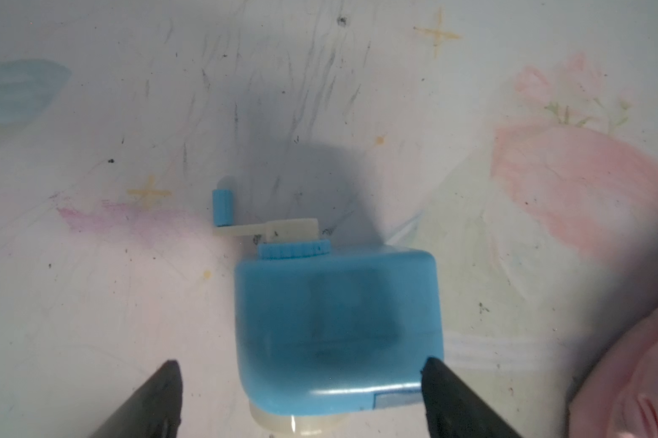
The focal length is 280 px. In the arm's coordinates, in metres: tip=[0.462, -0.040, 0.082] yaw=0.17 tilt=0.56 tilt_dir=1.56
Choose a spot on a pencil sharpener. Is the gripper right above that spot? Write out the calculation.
Pencil sharpener: pixel (337, 309)
Spot straight below the gripper: (297, 345)
Error right in the picture ≈ 0.016 m
Error up in the picture ≈ 0.012 m
Picture right, in the arm's axes = (cos(yaw), sin(yaw)) = (cos(0.17), sin(0.17)) = (0.986, 0.169)
Picture up, in the arm's axes = (-sin(yaw), cos(yaw)) = (-0.169, 0.986)
Move = error right × picture right + error up × picture up = 0.016 × (0.986, 0.169) + 0.012 × (-0.169, 0.986) = (0.014, 0.015) m
Target = tip + move = (0.462, -0.040) + (0.014, 0.015) = (0.476, -0.025) m
Distance to move = √(0.014² + 0.015²) = 0.021 m
Lined up (within 0.02 m)? 0.021 ≥ 0.02, so no
